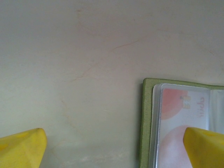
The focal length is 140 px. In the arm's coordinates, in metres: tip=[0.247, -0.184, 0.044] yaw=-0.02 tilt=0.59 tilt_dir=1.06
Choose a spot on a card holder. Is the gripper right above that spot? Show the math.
Card holder: pixel (175, 115)
Spot straight below the gripper: (104, 125)
Offset right in the image ≈ 0.063 m
Offset up in the image ≈ 0.006 m
Image right, in the arm's axes = (cos(yaw), sin(yaw)) = (cos(-0.02), sin(-0.02)) = (1.000, -0.020)
Image up, in the arm's axes = (-sin(yaw), cos(yaw)) = (0.020, 1.000)
Move = offset right · image right + offset up · image up = 0.063 · (1.000, -0.020) + 0.006 · (0.020, 1.000) = (0.063, 0.005) m
Target = tip + move = (0.247, -0.184) + (0.063, 0.005) = (0.310, -0.179) m
Distance to move = √(0.063² + 0.005²) = 0.063 m
Lined up (within 0.02 m)? 0.063 ≥ 0.02, so no
